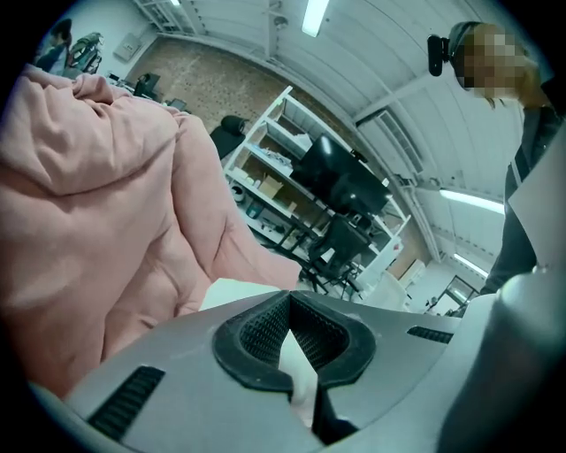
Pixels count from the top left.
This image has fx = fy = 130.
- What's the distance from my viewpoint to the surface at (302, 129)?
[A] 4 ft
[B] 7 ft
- [B] 7 ft
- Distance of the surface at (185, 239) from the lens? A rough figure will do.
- 1 ft
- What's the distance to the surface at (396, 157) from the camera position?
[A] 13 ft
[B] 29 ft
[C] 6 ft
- [C] 6 ft
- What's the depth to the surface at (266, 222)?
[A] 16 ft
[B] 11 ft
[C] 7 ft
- [C] 7 ft
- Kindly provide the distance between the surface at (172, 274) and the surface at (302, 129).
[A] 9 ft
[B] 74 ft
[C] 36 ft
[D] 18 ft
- [A] 9 ft
